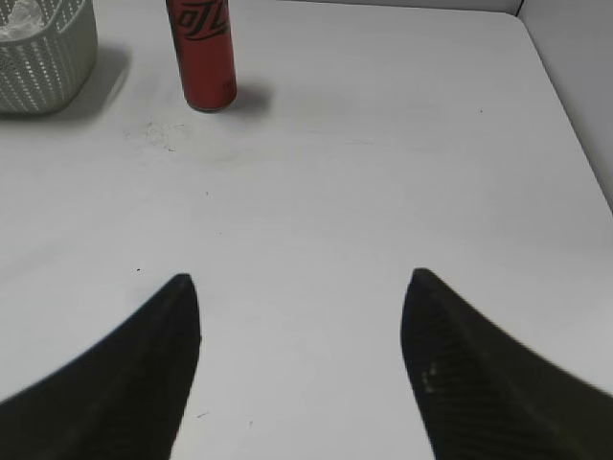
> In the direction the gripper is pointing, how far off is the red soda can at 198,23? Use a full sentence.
The approach depth from the fingertips to the red soda can at 198,23 is about 332 mm.
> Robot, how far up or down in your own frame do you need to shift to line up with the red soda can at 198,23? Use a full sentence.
Aligning the fingers with the red soda can at 198,23, as seen in the wrist camera, takes a vertical move of 53 mm up.
